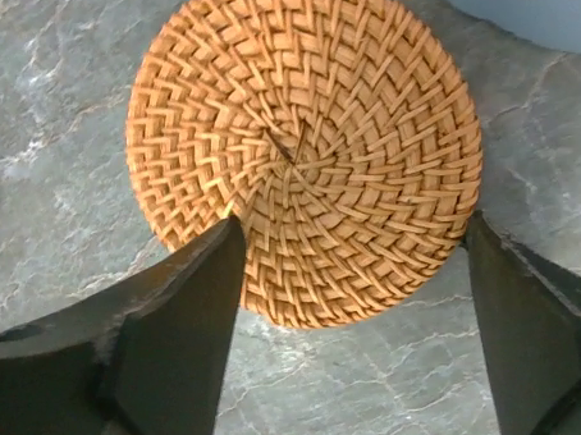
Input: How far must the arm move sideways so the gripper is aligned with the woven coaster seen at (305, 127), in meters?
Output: left 0.013 m
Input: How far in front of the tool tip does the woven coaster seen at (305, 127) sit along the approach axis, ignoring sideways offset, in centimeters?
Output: 1.6 cm
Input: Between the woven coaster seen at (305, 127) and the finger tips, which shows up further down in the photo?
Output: the finger tips
